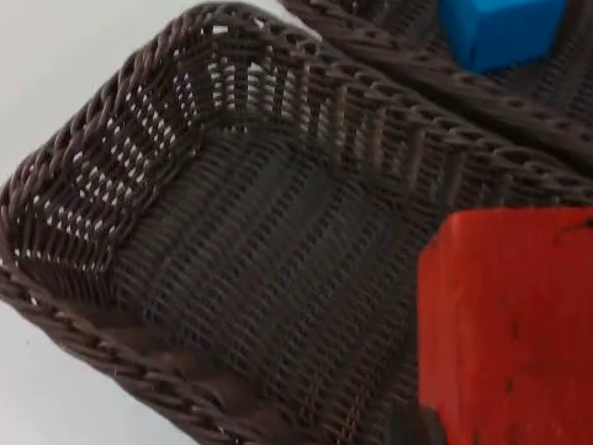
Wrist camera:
Query: What's the distance from my viewpoint to the red cube at (570, 369)? Answer in mm.
Result: approx. 88 mm
Query: What depth would a depth sensor at the camera report for the point at (401, 308)? Answer in mm.
Result: approx. 369 mm
Query: Give the depth of the point at (134, 253) relative to the camera. Answer in mm.
Result: approx. 384 mm
Query: So how far away from us is the point at (137, 186) in this picture? Answer in mm.
Result: approx. 393 mm
